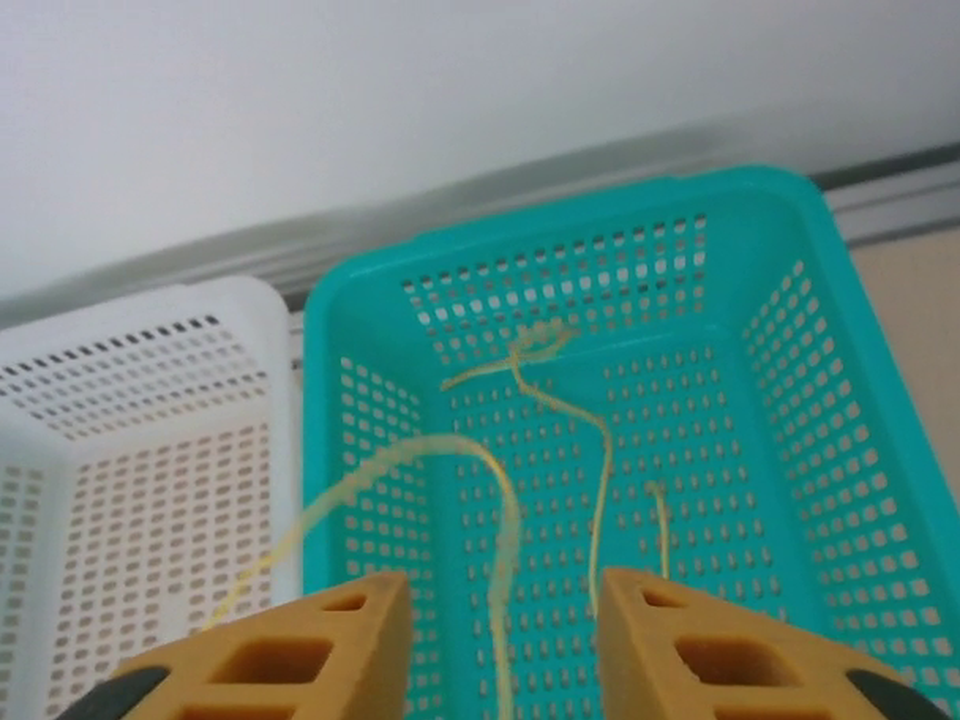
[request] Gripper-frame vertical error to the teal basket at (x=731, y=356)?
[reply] The up/down offset of the teal basket at (x=731, y=356) from the tool axis, in the gripper's own frame, is 8.6 cm down.
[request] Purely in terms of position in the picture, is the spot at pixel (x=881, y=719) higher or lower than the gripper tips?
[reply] The spot at pixel (x=881, y=719) is lower in the picture.
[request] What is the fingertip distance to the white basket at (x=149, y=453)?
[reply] Around 41.8 cm to the white basket at (x=149, y=453).
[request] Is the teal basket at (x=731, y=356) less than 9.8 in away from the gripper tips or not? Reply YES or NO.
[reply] NO
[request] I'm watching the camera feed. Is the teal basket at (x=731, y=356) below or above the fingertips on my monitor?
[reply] The teal basket at (x=731, y=356) appears above the fingertips in the frame.
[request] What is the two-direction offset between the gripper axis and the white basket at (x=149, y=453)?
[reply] It's 25.0 cm to the left and 17.0 cm down.
